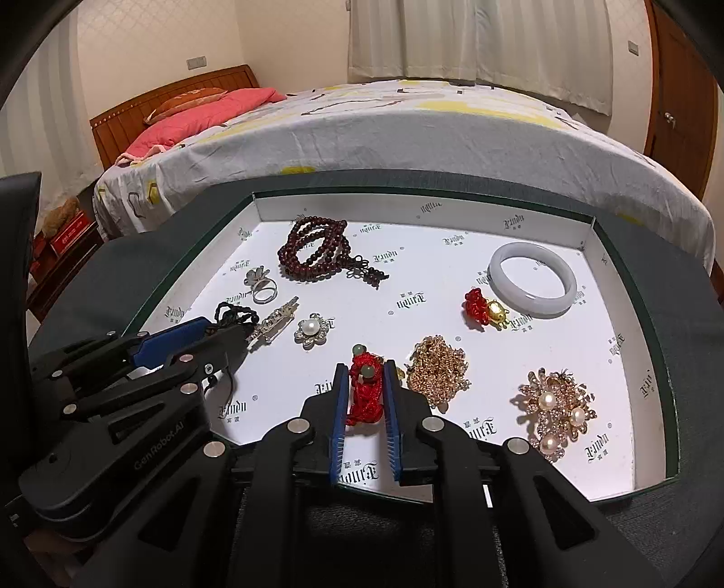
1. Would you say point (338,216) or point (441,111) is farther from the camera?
point (441,111)
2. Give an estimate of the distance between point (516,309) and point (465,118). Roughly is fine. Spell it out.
thirty-one centimetres
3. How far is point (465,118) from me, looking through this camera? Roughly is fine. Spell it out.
thirty-one centimetres
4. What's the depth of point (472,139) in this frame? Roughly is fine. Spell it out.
thirty-two centimetres
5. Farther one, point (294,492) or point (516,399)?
point (516,399)
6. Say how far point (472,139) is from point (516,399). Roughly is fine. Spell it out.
thirty-five centimetres
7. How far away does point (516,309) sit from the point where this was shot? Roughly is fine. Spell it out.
sixteen centimetres
